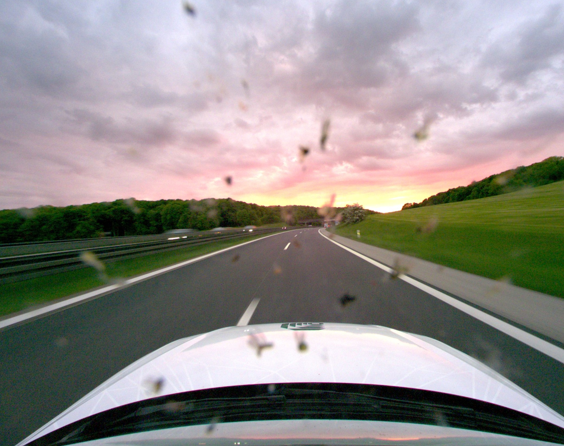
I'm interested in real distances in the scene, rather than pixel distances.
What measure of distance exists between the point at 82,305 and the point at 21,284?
2306 mm

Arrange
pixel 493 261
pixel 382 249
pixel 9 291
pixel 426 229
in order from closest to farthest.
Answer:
pixel 9 291, pixel 493 261, pixel 382 249, pixel 426 229

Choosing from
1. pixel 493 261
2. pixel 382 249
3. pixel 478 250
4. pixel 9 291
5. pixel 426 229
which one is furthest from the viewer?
pixel 426 229

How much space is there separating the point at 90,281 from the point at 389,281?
783cm

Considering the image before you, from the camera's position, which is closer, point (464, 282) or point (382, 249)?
point (464, 282)

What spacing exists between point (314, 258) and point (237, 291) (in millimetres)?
5771

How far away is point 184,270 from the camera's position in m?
9.13

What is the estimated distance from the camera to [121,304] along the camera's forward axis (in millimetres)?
5330

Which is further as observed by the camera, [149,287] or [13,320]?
[149,287]

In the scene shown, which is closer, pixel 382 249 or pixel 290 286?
pixel 290 286

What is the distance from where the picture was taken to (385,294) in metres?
5.49

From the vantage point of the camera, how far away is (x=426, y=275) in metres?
7.25

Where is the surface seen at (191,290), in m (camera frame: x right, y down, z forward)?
(-2.11, 1.57, 6.32)

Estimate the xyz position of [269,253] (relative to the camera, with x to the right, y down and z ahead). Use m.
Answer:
(-0.61, 1.61, 13.92)

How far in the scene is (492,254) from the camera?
9177 millimetres

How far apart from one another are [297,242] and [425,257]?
492 inches

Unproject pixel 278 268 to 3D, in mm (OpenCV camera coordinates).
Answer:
(-85, 1570, 9280)

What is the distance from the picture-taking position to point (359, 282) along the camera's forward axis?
6639 millimetres

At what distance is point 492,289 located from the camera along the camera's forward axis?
18.0 ft

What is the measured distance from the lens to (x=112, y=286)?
22.7ft

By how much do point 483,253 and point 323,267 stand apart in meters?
6.15

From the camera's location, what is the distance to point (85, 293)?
629cm

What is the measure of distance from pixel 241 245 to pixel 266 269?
1124 centimetres
